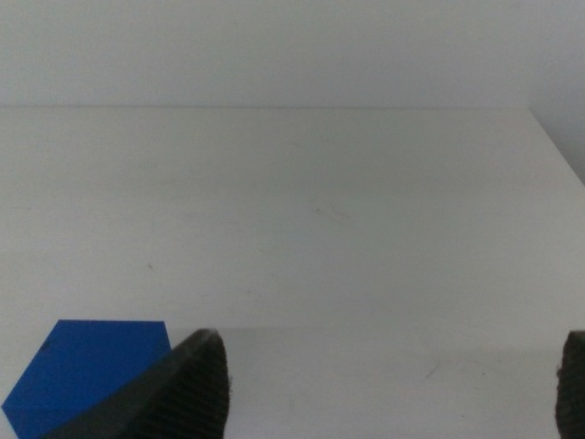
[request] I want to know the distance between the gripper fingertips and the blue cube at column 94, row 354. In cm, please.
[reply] 18.4
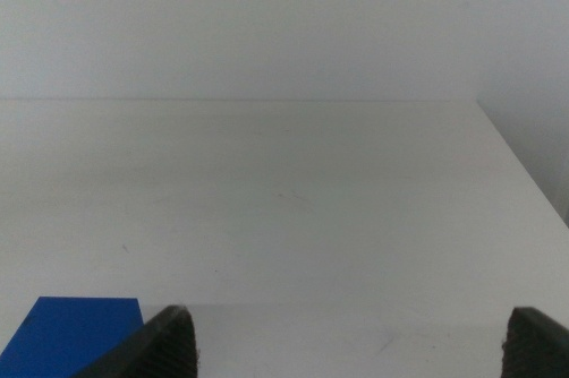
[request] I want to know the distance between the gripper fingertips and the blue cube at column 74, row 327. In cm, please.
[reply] 18.5
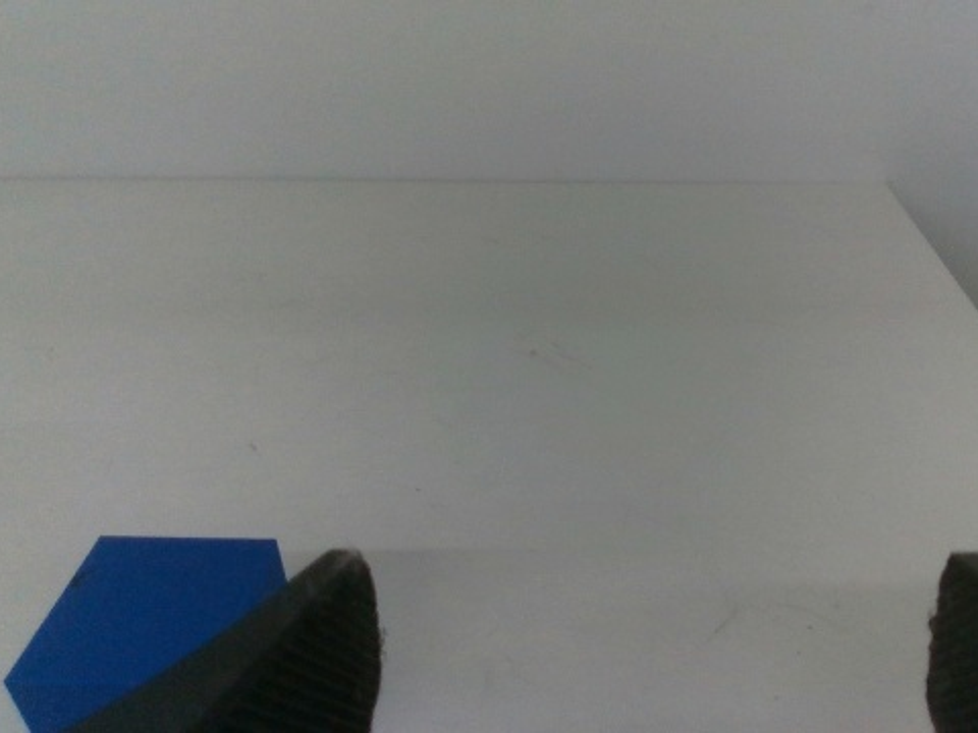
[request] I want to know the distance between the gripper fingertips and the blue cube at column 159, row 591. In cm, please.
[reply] 18.4
